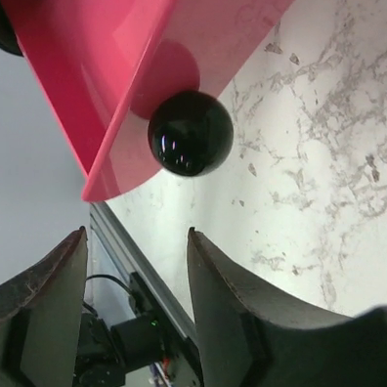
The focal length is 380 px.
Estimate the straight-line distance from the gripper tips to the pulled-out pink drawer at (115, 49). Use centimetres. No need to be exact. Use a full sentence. Distance from the claw tips to the pulled-out pink drawer at (115, 49) is estimated at 11 cm.
